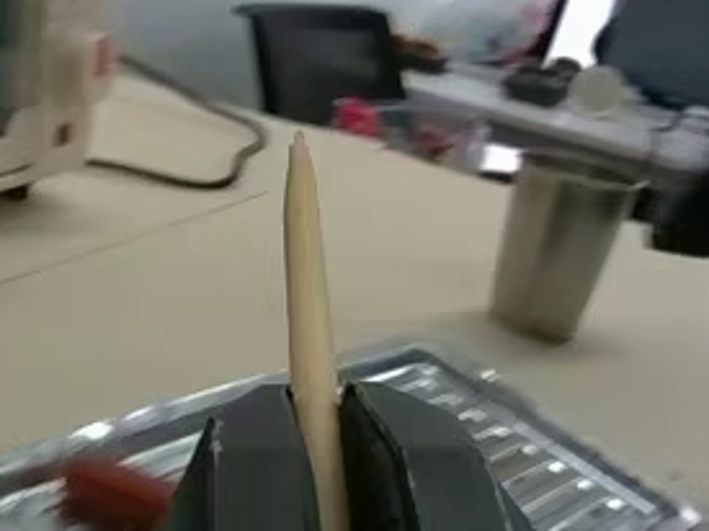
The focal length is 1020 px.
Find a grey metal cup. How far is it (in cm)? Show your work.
Position in the image: (565, 217)
Endpoints: (503, 230), (603, 264)
Apparent size = √((603 − 503)² + (264 − 230)²) = 106 px
Actual size ≈ 5.2 cm
Depth = focal length × actual size / apparent size = 1020 × 5.2 / 106 = 50.0 cm
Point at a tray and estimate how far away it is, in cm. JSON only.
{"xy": [599, 519], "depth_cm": 35.8}
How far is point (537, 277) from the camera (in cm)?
50.9
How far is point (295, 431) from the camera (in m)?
0.085
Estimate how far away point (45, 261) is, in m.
0.527
